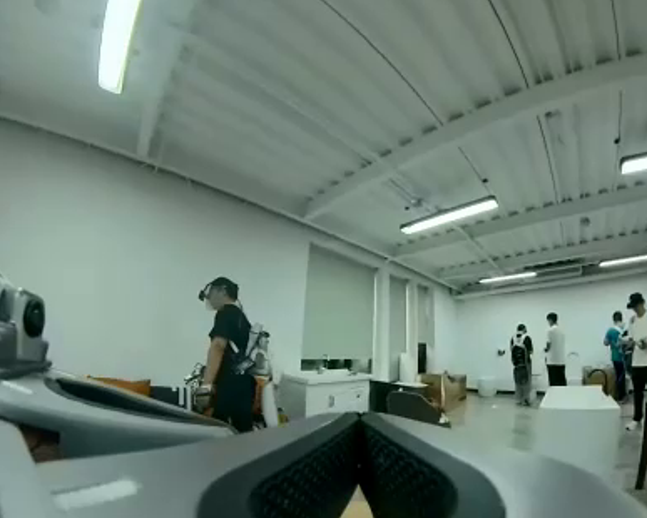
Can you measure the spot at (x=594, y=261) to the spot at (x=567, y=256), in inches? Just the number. 28.9
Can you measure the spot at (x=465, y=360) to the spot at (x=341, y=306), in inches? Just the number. 125.5
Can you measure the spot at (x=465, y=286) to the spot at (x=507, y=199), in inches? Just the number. 102.4
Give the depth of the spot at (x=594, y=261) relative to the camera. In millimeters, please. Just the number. 2921
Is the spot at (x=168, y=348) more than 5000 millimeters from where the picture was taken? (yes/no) No.
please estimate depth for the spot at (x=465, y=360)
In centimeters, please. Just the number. 457.2
